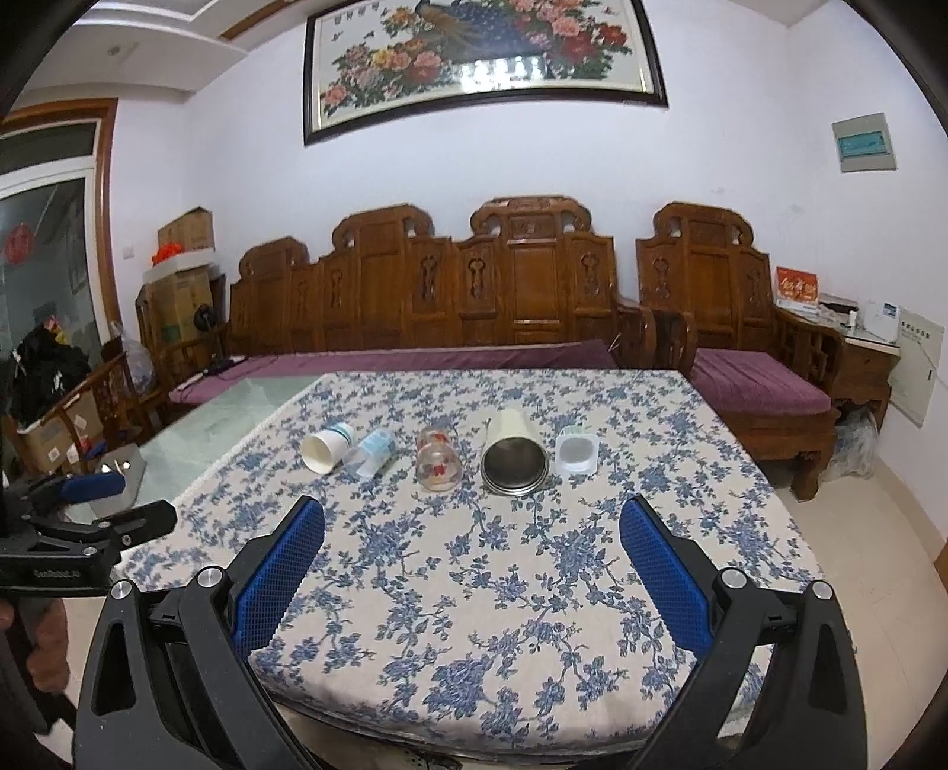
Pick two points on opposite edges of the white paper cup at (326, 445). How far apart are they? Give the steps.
Real span ≈ 5.9 cm
Edges: (314, 434), (342, 459)
Span in the image = √((342 − 314)² + (459 − 434)²) = 38 px
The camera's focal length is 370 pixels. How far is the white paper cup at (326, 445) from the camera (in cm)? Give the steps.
Depth = focal length × real span ÷ span in the image = 370 × 5.9 ÷ 38 = 57.4 cm
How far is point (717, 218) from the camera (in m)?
1.213
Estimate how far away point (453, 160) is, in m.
1.401
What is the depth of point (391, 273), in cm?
160.1
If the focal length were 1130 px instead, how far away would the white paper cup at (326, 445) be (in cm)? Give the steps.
Depth = focal length × real span ÷ span in the image = 1130 × 5.9 ÷ 38 = 175.4 cm
